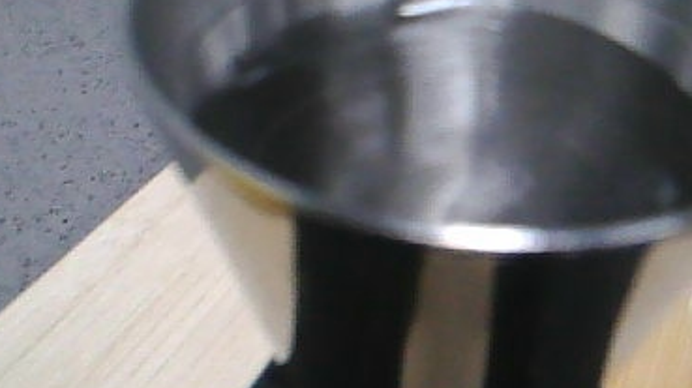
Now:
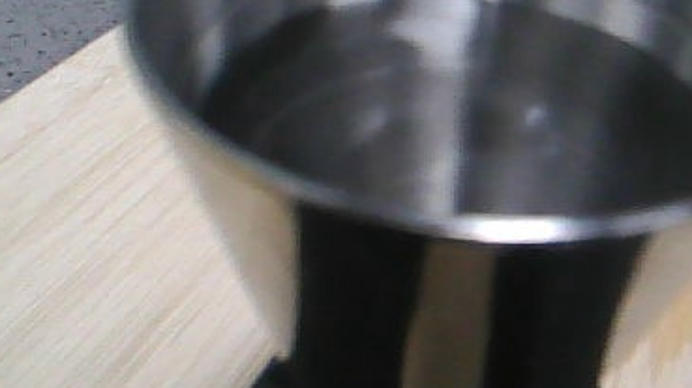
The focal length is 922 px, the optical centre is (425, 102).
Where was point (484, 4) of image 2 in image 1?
moved
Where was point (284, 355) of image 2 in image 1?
on the gripper
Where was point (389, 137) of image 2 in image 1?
moved
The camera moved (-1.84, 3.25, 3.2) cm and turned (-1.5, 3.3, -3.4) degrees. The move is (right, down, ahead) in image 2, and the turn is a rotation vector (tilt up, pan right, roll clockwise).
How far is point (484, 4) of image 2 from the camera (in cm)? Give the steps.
Match in image 1: it moved, so can't triangulate
Depth ≈ 11.3 cm
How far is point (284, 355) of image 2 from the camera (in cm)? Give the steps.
Match in image 1: it moves with the camera, so can't triangulate
Depth ≈ 7.6 cm
